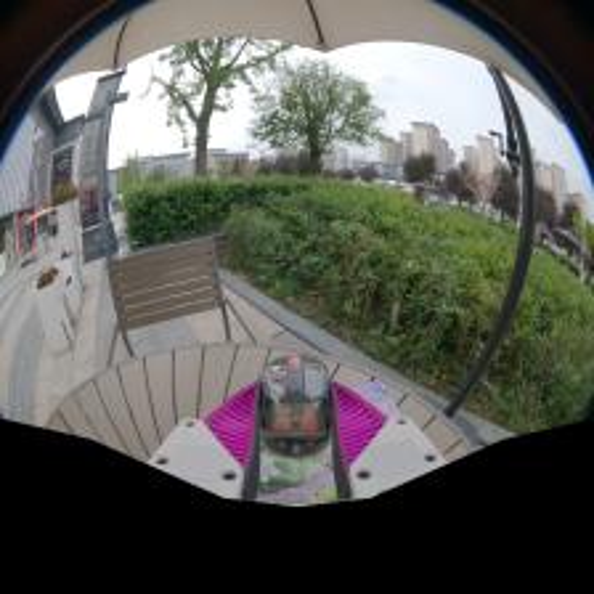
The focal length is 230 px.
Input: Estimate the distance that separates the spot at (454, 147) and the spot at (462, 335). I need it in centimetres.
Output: roughly 435 cm
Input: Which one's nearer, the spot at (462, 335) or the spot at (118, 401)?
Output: the spot at (118, 401)
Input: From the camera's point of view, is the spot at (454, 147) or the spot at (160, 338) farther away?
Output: the spot at (454, 147)
